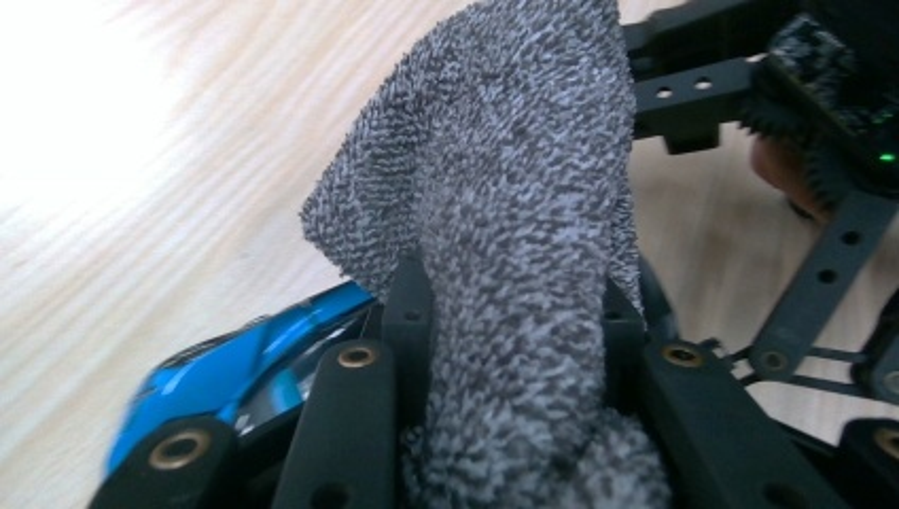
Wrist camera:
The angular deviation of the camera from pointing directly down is 30°.
